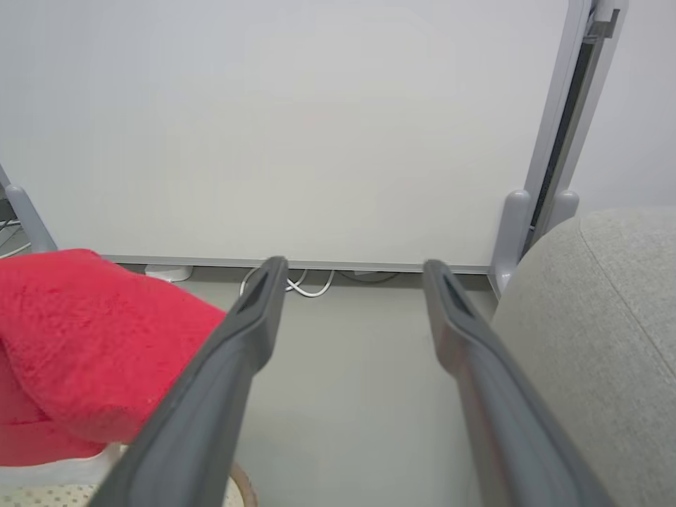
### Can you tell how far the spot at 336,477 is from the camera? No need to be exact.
0.44 m

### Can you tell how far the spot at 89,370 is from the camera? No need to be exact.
0.20 m

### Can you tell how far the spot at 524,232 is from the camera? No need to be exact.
0.60 m

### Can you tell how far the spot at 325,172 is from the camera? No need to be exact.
0.58 m

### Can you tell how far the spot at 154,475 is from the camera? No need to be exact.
0.05 m

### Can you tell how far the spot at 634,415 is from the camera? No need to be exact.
0.17 m

